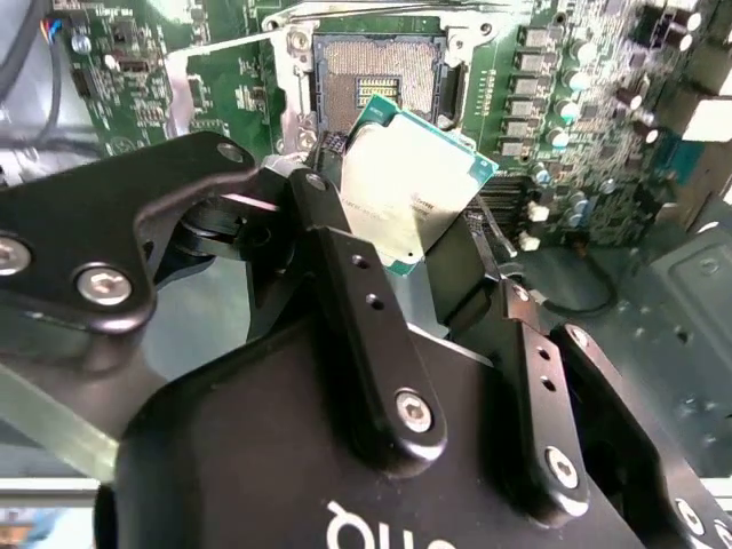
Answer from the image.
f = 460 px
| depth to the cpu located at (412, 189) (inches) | 6 |
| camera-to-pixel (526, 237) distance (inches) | 10 |
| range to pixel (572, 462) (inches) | 3 |
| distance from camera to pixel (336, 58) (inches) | 8 |
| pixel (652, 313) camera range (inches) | 9 |
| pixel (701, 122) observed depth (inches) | 8 |
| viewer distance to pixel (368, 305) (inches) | 3 |
